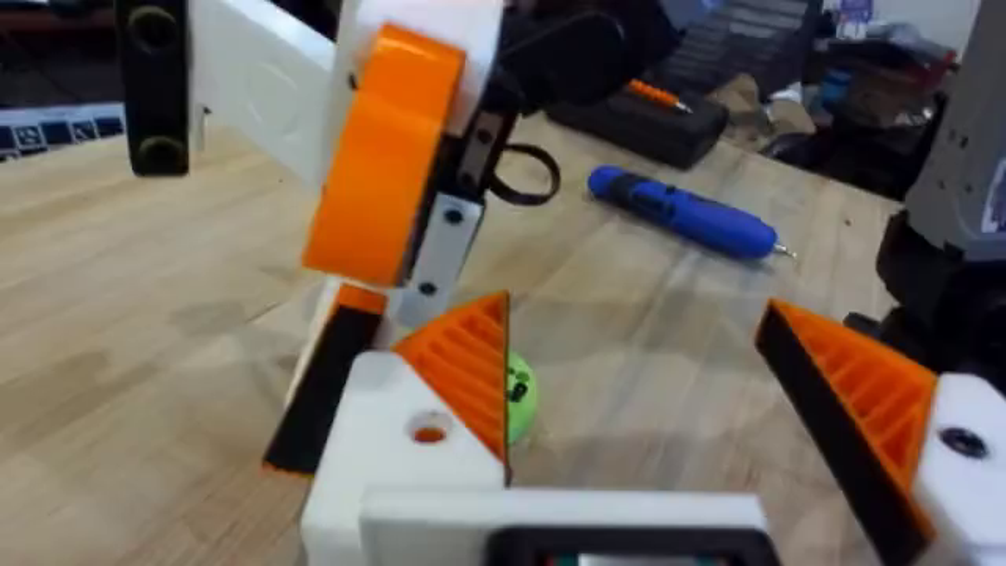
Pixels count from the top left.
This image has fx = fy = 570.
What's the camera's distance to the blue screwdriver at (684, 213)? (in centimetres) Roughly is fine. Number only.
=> 60
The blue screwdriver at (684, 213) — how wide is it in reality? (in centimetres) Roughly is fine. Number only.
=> 5
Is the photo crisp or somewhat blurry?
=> The photo is somewhat blurry, with soft edges throughout.
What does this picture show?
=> It shows orange, white and black robotic gripper parts above a light wooden table, with a blue tool, a black ring, a partly hidden green object and clutter in the background.
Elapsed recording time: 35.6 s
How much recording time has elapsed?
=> The elapsed recording time is 35.6 seconds.
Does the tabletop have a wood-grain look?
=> Yes, the tabletop has a light wood-grain look.
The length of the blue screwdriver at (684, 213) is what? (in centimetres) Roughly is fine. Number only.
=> 23
